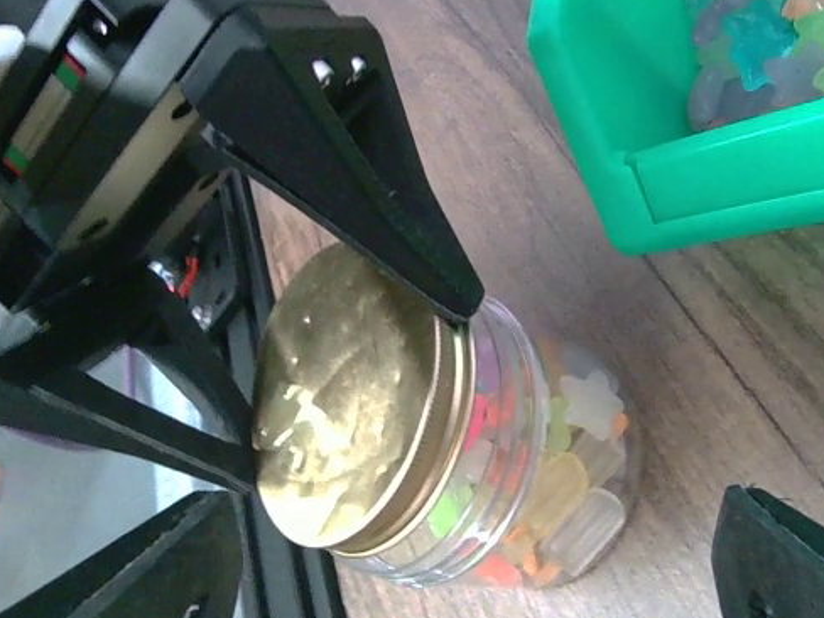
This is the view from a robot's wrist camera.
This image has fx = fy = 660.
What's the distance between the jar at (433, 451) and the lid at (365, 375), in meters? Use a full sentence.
In the real scene, the jar at (433, 451) and the lid at (365, 375) are separated by 0.029 m, point to point.

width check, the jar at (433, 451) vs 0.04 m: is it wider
Yes.

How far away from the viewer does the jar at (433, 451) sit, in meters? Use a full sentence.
The jar at (433, 451) lies at roughly 0.148 m from the camera.

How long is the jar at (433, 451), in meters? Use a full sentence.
The estimate for the length of the jar at (433, 451) is 0.116 m.

